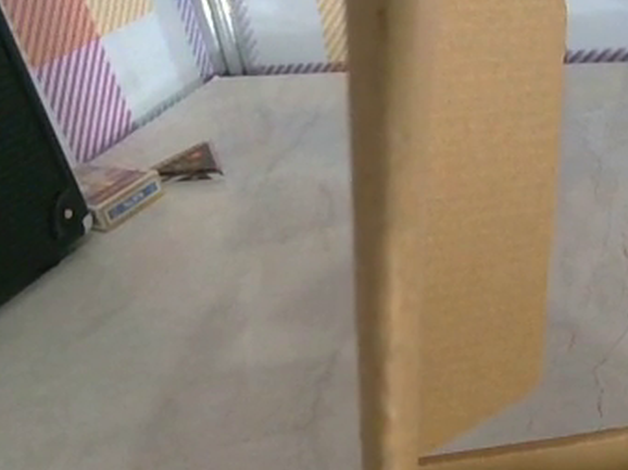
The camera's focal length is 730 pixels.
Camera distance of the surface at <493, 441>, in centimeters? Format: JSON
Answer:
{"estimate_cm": 27.8}
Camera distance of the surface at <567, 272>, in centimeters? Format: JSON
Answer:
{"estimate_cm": 36.5}
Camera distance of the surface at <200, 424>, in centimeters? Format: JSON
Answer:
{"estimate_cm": 32.6}
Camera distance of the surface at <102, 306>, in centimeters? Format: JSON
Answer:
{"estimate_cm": 44.0}
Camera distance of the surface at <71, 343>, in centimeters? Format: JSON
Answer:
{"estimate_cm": 41.1}
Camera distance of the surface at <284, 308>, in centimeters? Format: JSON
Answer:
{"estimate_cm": 39.5}
